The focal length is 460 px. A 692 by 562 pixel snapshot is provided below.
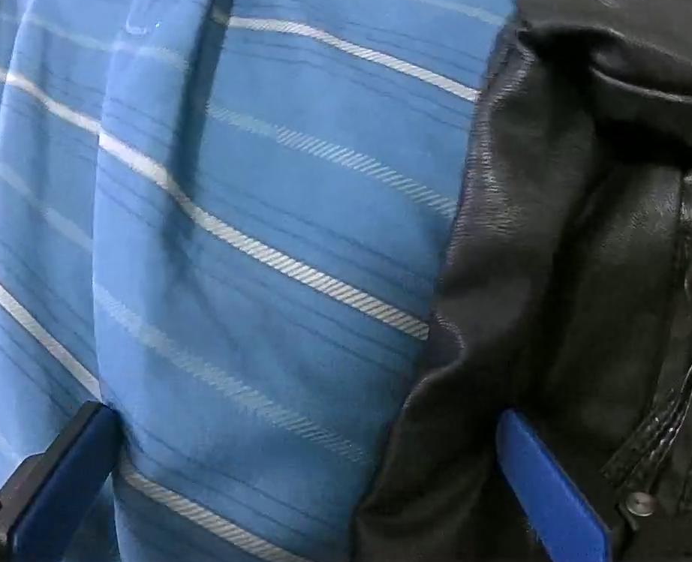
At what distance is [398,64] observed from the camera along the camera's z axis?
0.13 meters

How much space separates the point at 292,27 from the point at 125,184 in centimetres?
7.5

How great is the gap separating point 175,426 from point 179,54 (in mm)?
115

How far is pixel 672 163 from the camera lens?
0.331ft

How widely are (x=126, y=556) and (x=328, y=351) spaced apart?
0.08 meters

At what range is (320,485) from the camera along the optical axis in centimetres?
10.4

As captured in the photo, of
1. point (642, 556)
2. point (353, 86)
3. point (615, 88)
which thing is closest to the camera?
point (642, 556)

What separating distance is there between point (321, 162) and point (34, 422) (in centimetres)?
12.0

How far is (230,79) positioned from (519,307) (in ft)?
0.36

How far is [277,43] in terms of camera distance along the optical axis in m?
0.14

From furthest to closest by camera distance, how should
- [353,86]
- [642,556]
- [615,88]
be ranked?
[353,86]
[615,88]
[642,556]

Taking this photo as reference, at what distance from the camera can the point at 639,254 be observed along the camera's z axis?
10.1 cm

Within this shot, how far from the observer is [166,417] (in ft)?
0.35

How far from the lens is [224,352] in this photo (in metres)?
0.11

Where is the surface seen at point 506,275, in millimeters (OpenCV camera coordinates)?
(35, -1, 97)

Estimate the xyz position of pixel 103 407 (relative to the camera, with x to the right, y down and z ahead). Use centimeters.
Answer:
(-6.2, 3.4, 10.5)

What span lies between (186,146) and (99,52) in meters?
0.07

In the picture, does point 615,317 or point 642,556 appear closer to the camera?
point 642,556

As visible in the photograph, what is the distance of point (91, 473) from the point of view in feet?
0.30

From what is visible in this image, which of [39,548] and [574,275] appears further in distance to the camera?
[574,275]

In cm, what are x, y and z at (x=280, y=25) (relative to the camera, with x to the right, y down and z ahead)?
(-2.1, -8.6, 13.8)

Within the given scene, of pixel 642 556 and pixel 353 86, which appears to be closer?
pixel 642 556

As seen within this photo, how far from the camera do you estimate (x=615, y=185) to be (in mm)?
107
